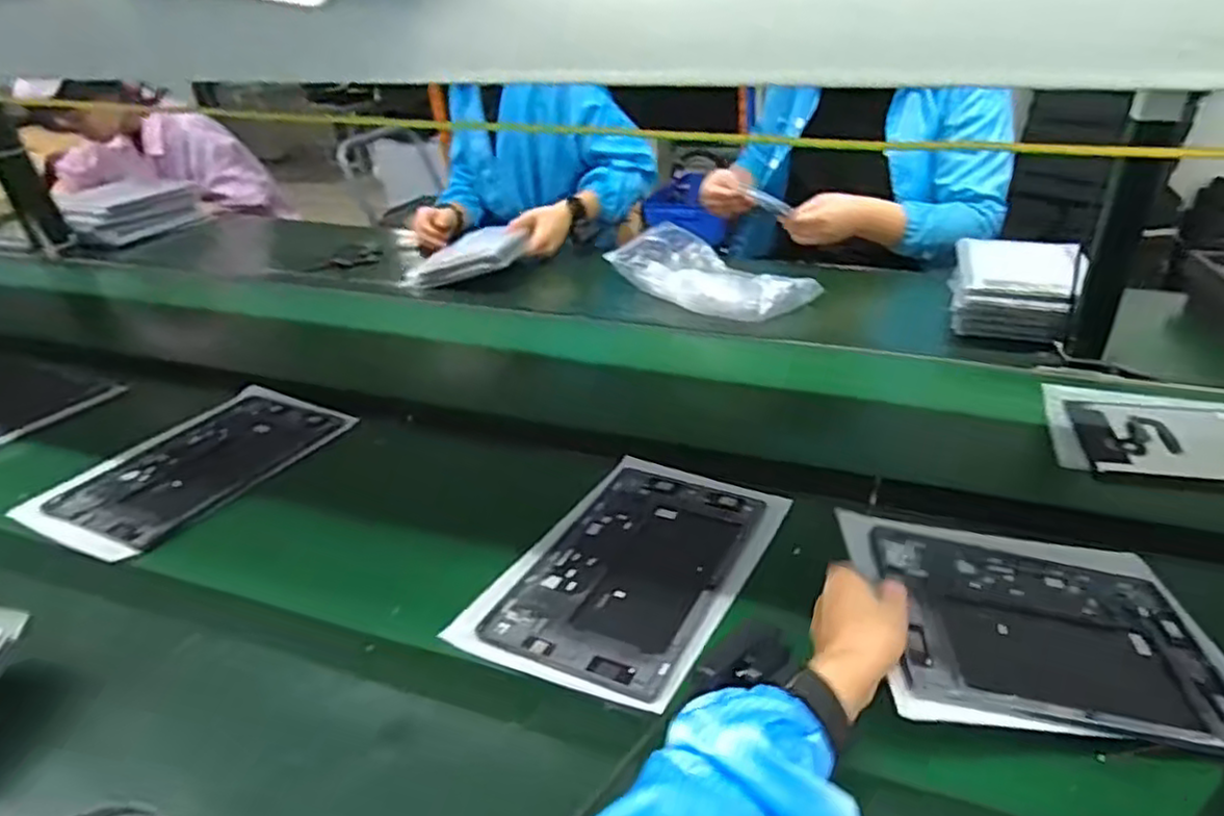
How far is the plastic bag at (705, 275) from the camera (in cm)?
119.9
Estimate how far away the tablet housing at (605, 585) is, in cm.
64.8
